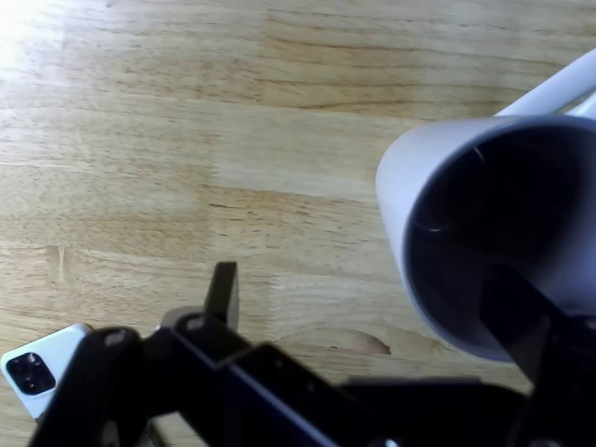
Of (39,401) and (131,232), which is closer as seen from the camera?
(131,232)

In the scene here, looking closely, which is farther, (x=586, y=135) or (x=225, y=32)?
(x=225, y=32)

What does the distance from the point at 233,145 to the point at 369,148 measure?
81 mm

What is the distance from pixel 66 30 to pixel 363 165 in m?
0.190

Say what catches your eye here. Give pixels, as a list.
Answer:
- mug (396, 180)

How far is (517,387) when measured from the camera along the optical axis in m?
0.308

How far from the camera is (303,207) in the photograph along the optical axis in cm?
28.0

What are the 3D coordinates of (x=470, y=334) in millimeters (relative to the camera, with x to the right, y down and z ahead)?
(60, 39, 162)

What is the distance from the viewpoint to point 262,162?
0.274 metres

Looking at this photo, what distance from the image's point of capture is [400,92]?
26.0 centimetres

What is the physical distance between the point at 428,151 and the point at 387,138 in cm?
10.3

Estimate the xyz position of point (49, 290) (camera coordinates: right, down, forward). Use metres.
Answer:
(-0.169, 0.046, 0.303)

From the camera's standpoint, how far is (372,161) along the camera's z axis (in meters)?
0.271

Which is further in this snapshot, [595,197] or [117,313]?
[117,313]

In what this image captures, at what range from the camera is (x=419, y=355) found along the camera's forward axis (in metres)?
0.304

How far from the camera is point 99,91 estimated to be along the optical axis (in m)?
0.267

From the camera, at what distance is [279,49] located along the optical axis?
0.256 meters

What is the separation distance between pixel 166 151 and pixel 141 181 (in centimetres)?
2.5
